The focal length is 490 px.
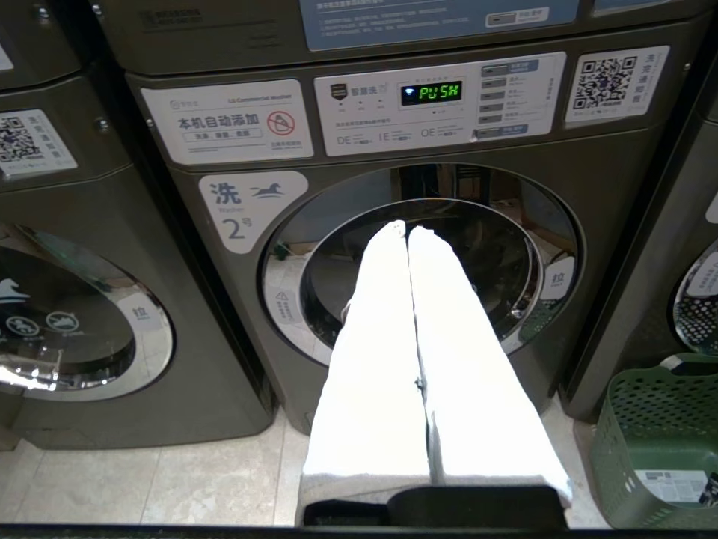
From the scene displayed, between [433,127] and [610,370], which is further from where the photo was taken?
[610,370]

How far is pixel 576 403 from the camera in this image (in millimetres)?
1189

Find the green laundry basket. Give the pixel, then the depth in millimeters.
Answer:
[713, 441], 1144 millimeters

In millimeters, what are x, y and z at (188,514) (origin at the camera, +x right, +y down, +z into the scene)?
(-417, 600, 1190)

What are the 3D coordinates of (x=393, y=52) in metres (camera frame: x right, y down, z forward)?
(0.037, -0.235, 0.533)

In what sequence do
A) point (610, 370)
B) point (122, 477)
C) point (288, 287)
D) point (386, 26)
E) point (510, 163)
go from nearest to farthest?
point (386, 26) → point (510, 163) → point (288, 287) → point (610, 370) → point (122, 477)

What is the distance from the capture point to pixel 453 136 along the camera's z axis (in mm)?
615

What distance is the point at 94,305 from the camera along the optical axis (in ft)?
2.88

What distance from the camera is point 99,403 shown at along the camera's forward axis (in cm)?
112.3

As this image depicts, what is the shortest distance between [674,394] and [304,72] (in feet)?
3.33

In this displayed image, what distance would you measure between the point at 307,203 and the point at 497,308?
1.378 feet

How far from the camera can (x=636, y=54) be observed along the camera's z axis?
0.55 meters

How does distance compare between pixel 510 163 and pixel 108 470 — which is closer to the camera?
pixel 510 163

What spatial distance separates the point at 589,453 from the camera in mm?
1142

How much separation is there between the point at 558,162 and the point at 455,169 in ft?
0.46

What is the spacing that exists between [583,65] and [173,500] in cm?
127.8

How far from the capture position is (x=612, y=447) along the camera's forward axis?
967 millimetres

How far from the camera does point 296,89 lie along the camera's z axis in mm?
565
